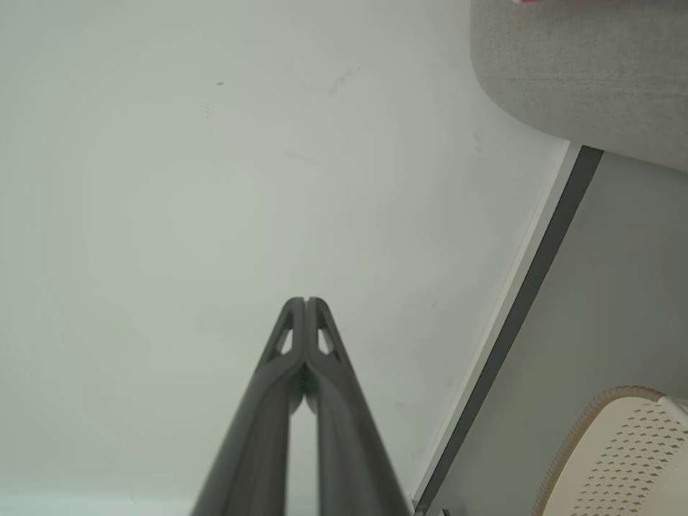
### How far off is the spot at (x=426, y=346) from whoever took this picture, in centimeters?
70.3 centimeters

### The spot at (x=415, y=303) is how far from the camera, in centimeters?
65.9 centimeters

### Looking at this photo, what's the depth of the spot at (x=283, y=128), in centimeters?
50.9 centimeters

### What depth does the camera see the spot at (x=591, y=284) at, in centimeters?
59.5 centimeters

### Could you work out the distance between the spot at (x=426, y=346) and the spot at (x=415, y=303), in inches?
4.2 inches

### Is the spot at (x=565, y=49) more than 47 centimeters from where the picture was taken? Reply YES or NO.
NO

